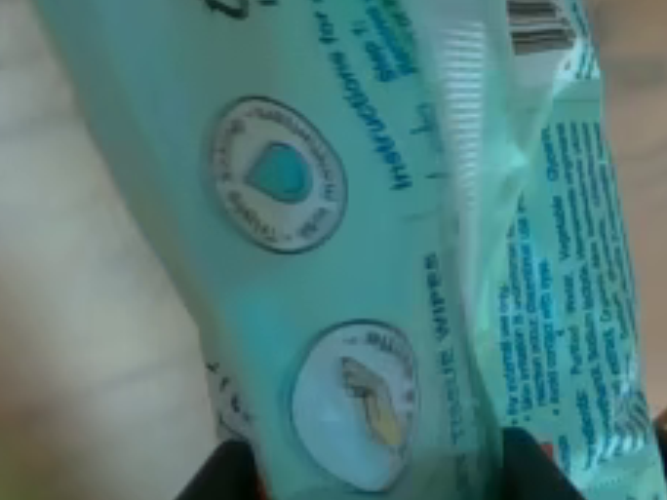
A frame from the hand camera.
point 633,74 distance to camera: 19 cm
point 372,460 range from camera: 8 cm
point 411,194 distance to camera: 8 cm
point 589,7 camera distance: 17 cm
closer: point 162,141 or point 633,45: point 162,141
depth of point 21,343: 16 cm
